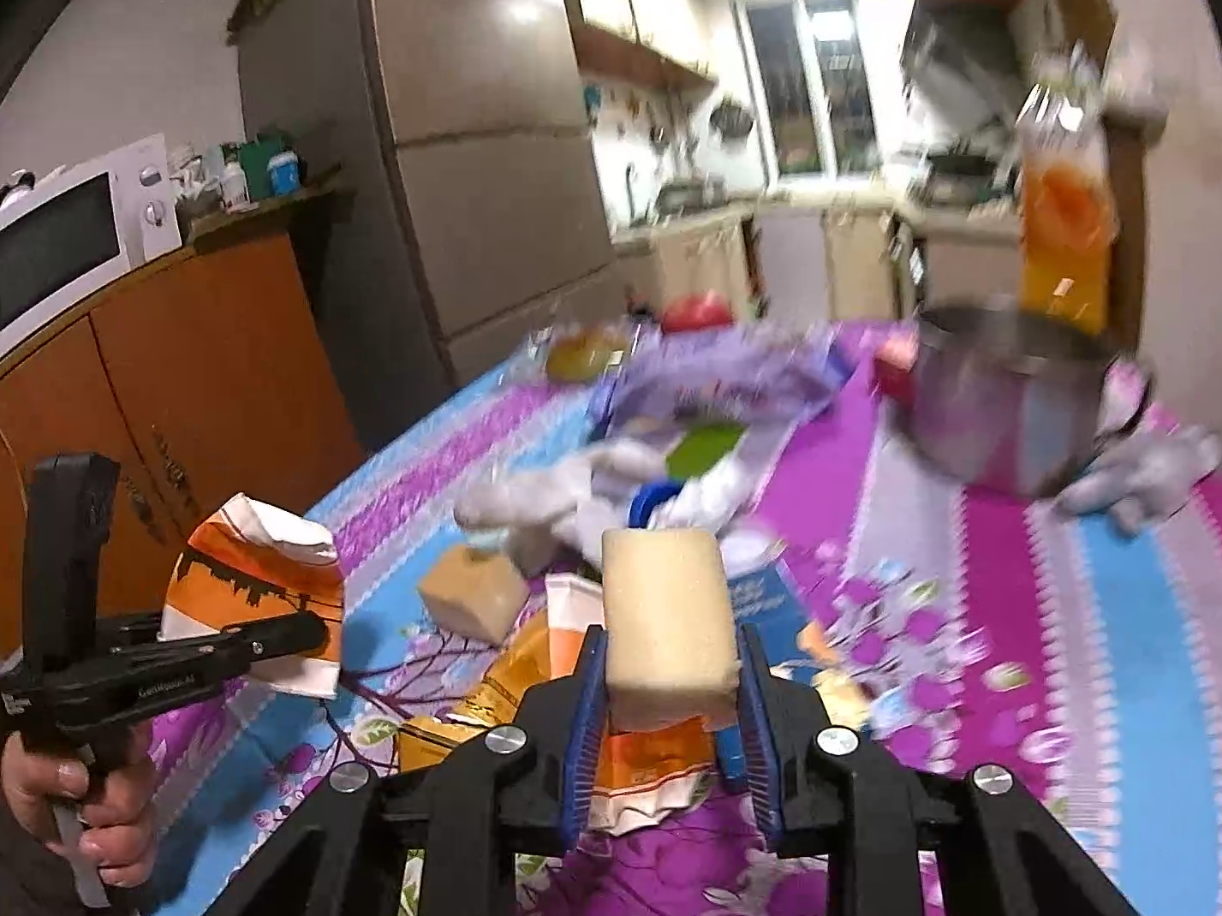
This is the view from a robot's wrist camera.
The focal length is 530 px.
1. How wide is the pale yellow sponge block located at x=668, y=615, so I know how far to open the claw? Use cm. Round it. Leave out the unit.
3
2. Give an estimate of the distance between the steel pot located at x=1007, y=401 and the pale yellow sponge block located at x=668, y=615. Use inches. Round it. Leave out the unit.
9
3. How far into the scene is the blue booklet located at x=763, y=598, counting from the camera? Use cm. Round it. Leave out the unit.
23
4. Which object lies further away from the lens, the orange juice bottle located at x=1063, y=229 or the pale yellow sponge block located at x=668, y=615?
orange juice bottle
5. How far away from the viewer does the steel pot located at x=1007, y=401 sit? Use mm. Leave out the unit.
243
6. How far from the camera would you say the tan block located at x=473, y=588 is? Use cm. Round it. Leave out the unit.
24
